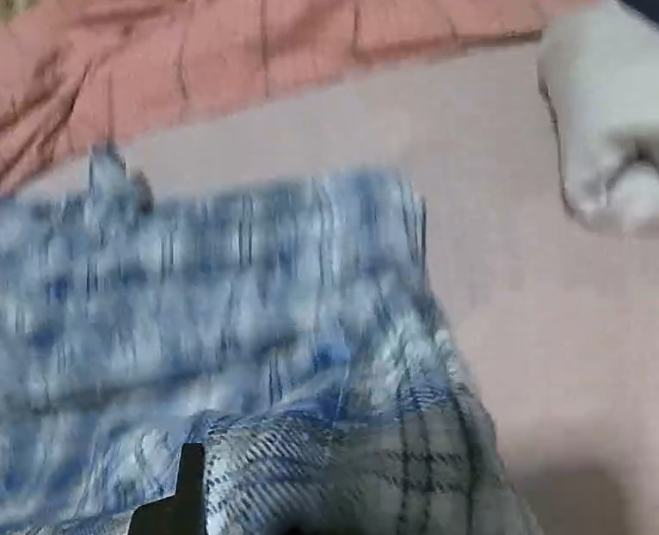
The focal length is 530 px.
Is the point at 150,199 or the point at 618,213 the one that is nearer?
the point at 618,213

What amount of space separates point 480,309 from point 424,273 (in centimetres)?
3.4

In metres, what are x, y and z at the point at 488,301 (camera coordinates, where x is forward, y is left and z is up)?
(0.245, -0.076, -0.015)

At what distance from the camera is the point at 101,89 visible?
0.627 meters

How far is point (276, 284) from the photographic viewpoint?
26.3cm

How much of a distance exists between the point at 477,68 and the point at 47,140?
0.542 meters

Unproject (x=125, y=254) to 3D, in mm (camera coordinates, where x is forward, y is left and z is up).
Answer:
(355, 143, 11)

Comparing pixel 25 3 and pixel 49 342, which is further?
pixel 25 3

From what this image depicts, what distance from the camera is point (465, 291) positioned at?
10.03 inches

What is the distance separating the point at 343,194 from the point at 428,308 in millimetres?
110

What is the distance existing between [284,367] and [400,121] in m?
0.287

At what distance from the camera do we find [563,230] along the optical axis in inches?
10.79

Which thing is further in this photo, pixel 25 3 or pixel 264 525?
pixel 25 3

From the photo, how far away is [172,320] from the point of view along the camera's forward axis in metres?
0.275

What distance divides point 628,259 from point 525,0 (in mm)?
432

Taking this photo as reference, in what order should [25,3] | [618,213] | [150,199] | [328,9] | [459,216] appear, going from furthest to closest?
[25,3], [328,9], [150,199], [459,216], [618,213]

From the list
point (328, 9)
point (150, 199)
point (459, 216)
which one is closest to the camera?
point (459, 216)

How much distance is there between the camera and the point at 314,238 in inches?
11.37

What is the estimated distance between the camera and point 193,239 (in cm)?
33.5

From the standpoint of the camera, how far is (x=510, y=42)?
53.9cm

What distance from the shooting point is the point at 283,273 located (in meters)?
0.270

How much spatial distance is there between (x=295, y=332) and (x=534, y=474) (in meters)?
0.119

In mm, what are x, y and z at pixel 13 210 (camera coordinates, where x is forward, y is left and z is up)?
(452, 305, 63)
